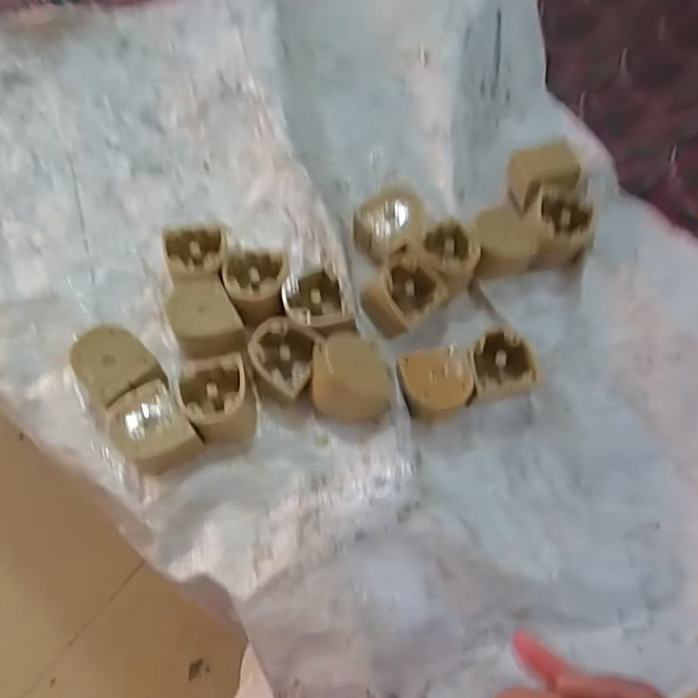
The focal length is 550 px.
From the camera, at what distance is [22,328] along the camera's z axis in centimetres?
41.7

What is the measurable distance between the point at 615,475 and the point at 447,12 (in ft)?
1.413

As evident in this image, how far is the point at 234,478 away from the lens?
14.48 inches

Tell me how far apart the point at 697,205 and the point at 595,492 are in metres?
0.291

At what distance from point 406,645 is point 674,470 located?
0.708 feet

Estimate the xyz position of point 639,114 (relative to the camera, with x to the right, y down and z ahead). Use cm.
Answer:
(27.4, -21.8, 52.9)

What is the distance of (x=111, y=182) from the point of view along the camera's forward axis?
0.480 metres

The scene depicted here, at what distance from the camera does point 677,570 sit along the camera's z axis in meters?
0.350

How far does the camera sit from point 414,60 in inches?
20.93

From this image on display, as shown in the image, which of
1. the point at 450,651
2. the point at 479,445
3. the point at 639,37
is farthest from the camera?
the point at 639,37

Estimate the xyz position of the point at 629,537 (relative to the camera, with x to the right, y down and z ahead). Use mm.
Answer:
(190, 129, 363)

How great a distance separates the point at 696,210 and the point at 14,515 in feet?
3.670

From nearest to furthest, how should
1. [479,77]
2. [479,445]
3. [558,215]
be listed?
[479,445], [558,215], [479,77]

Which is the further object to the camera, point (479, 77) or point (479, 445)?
point (479, 77)

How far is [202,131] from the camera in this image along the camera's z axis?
19.67 inches

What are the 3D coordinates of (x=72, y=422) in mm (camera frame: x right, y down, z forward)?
(-198, 54, 393)

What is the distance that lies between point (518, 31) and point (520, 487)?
0.430 meters

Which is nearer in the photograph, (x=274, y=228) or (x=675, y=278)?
(x=675, y=278)

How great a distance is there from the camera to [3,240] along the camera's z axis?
1.459 feet

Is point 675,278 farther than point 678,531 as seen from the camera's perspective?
Yes

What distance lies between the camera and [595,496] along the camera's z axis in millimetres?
378

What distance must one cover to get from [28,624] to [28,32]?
2.941 feet

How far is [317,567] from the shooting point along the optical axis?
13.08 inches
